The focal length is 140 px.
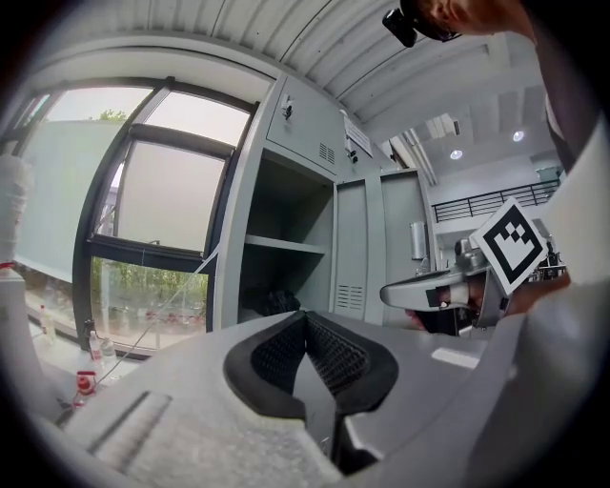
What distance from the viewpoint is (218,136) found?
3.038ft

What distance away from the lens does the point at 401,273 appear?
308 millimetres

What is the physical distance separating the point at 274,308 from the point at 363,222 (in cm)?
32.2

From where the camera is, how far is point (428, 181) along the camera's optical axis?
4995 millimetres

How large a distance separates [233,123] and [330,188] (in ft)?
4.141

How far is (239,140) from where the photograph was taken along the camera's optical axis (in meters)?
0.956

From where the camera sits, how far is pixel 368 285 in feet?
1.098

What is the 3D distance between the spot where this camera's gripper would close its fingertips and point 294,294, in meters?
0.493

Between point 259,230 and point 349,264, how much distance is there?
1.596 ft

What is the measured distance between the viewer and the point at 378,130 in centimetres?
140.5

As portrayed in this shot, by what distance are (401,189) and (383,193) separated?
5.1 centimetres

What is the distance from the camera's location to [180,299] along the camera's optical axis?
768mm

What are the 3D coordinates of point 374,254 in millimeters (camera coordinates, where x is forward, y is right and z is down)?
(340, 174, 30)

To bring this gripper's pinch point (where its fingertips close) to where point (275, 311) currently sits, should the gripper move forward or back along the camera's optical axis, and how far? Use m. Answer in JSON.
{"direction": "forward", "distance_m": 0.213}

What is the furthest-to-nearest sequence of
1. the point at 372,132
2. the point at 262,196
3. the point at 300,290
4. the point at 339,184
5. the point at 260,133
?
the point at 372,132 → the point at 262,196 → the point at 300,290 → the point at 339,184 → the point at 260,133

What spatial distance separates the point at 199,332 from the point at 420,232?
49.93 inches

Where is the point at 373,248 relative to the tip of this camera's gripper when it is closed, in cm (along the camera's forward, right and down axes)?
(23.4, 16.5, -3.7)

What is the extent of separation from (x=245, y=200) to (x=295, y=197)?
1.175ft

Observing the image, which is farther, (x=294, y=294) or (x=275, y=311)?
(x=294, y=294)

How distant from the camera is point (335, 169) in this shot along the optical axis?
45.9 centimetres

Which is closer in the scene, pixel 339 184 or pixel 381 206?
pixel 381 206

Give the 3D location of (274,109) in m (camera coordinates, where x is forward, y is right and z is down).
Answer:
(0.336, -0.092, -0.399)

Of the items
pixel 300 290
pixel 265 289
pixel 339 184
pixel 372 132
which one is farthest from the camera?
pixel 372 132

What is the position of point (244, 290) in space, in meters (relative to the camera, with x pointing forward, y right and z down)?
(0.632, -0.284, 0.229)

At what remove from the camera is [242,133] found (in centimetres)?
96.9

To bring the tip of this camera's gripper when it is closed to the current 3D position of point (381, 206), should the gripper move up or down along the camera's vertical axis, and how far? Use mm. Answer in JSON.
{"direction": "up", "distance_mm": 148}
